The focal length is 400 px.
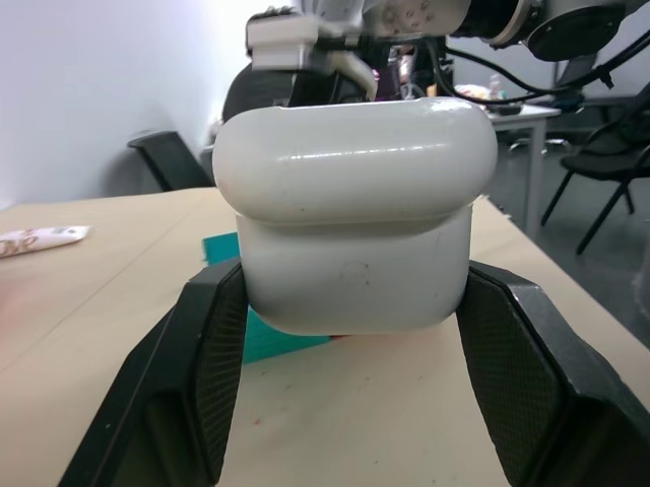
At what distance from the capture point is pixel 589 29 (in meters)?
0.29

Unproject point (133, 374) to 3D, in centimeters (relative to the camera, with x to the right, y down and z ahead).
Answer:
(-3.0, 2.1, 6.2)

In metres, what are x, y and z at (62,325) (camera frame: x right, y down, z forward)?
(-0.238, 0.078, 0.361)

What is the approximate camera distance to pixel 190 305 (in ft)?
0.24

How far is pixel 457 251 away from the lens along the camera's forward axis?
83 millimetres

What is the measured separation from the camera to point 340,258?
0.08 metres

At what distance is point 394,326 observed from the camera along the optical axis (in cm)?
8.6

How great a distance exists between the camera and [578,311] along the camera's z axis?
0.988 ft

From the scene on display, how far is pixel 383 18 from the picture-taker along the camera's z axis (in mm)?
272

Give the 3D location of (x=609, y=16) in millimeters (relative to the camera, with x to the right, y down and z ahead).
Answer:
(205, -159, 277)

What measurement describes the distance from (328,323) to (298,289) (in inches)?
0.40

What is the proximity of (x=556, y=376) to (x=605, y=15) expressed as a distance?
0.33 m

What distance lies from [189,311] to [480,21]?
0.31 metres

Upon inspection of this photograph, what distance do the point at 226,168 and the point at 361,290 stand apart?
37 millimetres

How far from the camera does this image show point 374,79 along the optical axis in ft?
0.99

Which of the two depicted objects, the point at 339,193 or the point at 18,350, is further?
the point at 18,350

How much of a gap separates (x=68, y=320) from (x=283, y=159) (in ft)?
1.26

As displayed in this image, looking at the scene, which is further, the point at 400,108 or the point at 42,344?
the point at 42,344

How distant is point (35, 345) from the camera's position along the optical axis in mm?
334

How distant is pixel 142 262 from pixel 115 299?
8.9 centimetres

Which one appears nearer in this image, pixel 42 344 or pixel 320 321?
pixel 320 321
